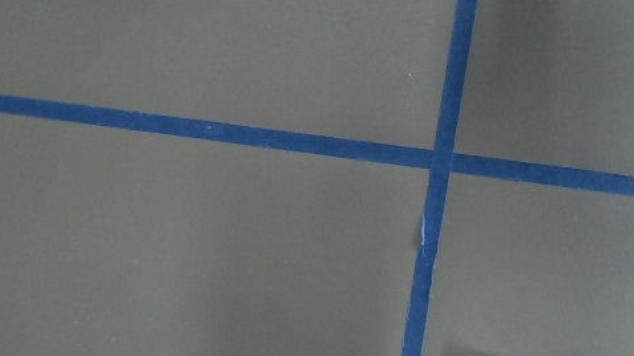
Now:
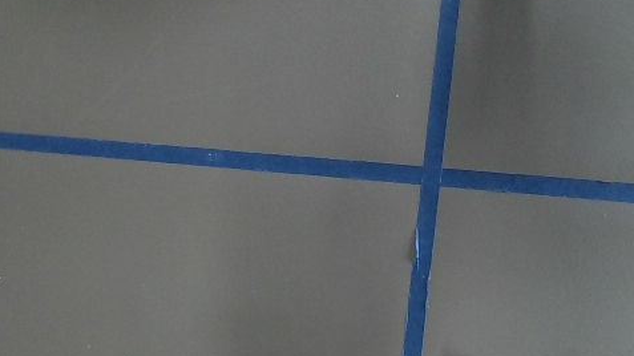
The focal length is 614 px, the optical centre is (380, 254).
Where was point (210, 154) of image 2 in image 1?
[210, 127]
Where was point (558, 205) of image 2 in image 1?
[572, 197]
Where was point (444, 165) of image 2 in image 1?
[456, 150]
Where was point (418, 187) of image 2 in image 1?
[427, 172]
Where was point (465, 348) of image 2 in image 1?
[469, 340]
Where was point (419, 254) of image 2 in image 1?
[425, 241]
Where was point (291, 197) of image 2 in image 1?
[294, 176]
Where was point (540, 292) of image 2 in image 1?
[548, 286]
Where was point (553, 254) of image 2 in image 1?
[564, 247]
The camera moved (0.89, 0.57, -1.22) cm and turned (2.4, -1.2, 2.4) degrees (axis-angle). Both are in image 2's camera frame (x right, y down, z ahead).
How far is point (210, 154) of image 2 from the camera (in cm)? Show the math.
Same point in image 1: (210, 127)
Lens distortion: small
Corrected for the turn = (210, 127) rotated by (-2.4, 1.2, -2.4) degrees = (220, 161)
Parallax in x = 220 − 210 = 10 px
Pixels from centre = 220 − 380 = -160 px
Depth = (focal length × move right − pixels from centre × move ahead) / parallax = (614 × 0.89 − (-160) × (-1.22)) / 10 = (546.46 − 195.2) / 10 = 351.26 / 10 = 35.1 cm
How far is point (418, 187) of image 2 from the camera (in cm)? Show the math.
Same point in image 1: (427, 172)
Lens distortion: small
Corrected for the turn = (427, 172) rotated by (-2.4, 1.2, -2.4) degrees = (437, 196)
Parallax in x = 437 − 418 = 19 px
Pixels from centre = 437 − 380 = 57 px
Depth = (focal length × move right − pixels from centre × move ahead) / parallax = (614 × 0.89 − 57 × (-1.22)) / 19 = (546.46 − (-69.54)) / 19 = 616 / 19 = 32.4 cm
